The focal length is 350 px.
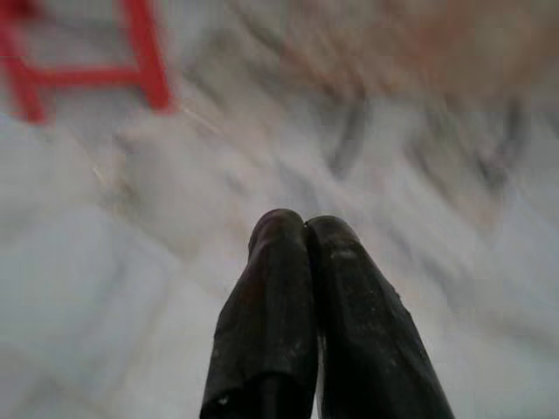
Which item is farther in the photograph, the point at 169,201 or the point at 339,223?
the point at 169,201

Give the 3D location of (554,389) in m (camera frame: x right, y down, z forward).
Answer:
(0.627, 0.416, 0.804)

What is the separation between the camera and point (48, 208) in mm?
746

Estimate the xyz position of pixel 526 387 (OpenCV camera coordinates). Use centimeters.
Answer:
(55.8, 40.6, 79.4)

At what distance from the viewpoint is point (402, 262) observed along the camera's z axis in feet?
2.675

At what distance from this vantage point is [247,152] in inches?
33.79

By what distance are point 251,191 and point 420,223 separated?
42.4 centimetres

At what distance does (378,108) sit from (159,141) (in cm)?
60.9

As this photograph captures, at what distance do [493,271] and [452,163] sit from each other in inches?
11.99

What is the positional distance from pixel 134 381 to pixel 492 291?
0.804 metres

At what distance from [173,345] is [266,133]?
52.7 cm

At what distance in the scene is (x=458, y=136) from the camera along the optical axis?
3.366ft

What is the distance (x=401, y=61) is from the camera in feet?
2.036

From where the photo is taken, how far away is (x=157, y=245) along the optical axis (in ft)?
2.390

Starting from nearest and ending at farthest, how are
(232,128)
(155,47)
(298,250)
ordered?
1. (298,250)
2. (155,47)
3. (232,128)

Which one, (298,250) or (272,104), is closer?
(298,250)

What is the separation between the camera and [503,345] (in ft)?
2.653

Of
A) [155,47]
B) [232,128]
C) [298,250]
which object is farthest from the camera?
[232,128]

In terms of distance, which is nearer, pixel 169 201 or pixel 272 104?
pixel 169 201

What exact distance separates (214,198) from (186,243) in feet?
0.403

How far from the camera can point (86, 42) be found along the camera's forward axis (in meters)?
0.897

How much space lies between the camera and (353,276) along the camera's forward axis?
65 mm

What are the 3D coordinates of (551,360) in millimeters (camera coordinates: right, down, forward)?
(636, 358, 820)
